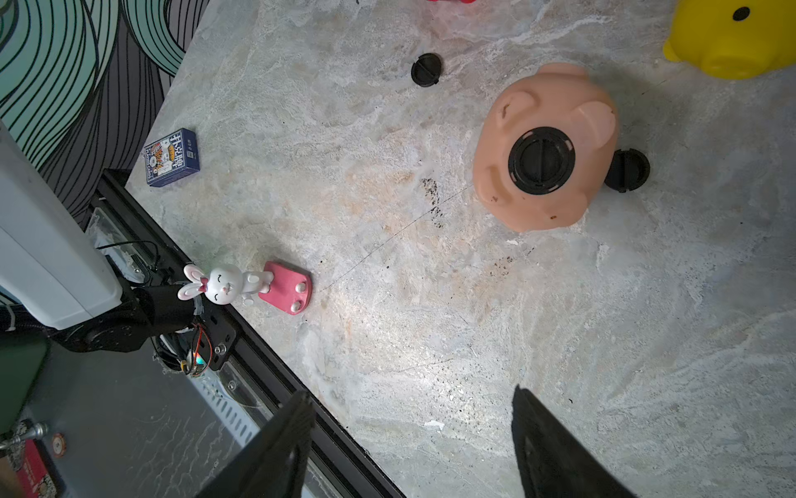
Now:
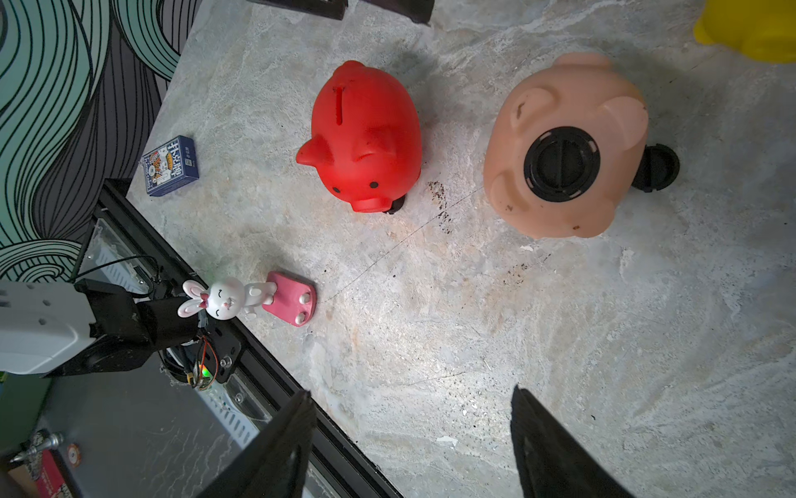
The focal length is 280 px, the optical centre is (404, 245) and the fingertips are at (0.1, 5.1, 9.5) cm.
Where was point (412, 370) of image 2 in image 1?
[402, 357]
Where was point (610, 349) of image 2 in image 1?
[586, 336]
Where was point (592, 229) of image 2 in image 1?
[567, 219]
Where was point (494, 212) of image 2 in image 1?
[483, 208]
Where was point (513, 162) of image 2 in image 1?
[498, 158]
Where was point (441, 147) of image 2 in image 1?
[435, 146]
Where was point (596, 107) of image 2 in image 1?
[571, 110]
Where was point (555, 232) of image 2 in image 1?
[535, 223]
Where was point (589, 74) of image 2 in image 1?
[567, 81]
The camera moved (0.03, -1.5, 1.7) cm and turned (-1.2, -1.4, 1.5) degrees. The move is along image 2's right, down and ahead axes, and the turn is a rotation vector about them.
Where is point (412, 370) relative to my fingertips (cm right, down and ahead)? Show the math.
Same point in image 1: (402, 357)
Lens distortion: small
With the camera's turn undone = (402, 357) rotated by (1.2, 1.4, -1.5) degrees = (412, 350)
Parallax in y = 350 − 370 = -20 px
Pixels from centre = 350 − 245 = 105 px
Depth = (focal length × move down − pixels from centre × move ahead) ÷ parallax = (280 × (-1.5) − 105 × 1.7) ÷ (-20) = (-420 − 178.5) ÷ (-20) = -598.5 ÷ (-20) = 29.9 cm
Right of the camera ≈ 0.8 cm
Down from the camera ≈ 12.4 cm
From the fingertips = (right, down, depth) − fingertips = (0.8, 12.4, 29.9) − (0.1, 5.1, 9.5) = (0.7, 7.3, 20.4) cm
Between the fingers? no
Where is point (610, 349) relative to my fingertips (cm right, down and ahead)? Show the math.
Same point in image 1: (586, 336)
Lens distortion: small
With the camera's turn undone = (586, 336) rotated by (1.2, 1.4, -1.5) degrees = (597, 326)
Parallax in y = 326 − 349 = -23 px
Pixels from centre = 326 − 245 = 81 px
Depth = (focal length × move down − pixels from centre × move ahead) ÷ parallax = (280 × (-1.5) − 81 × 1.7) ÷ (-23) = (-420 − 137.7) ÷ (-23) = -557.7 ÷ (-23) = 24.2 cm
Right of the camera ≈ 17.7 cm
Down from the camera ≈ 8.4 cm
From the fingertips = (right, down, depth) − fingertips = (17.7, 8.4, 24.2) − (0.1, 5.1, 9.5) = (17.6, 3.3, 14.7) cm
Between the fingers? no
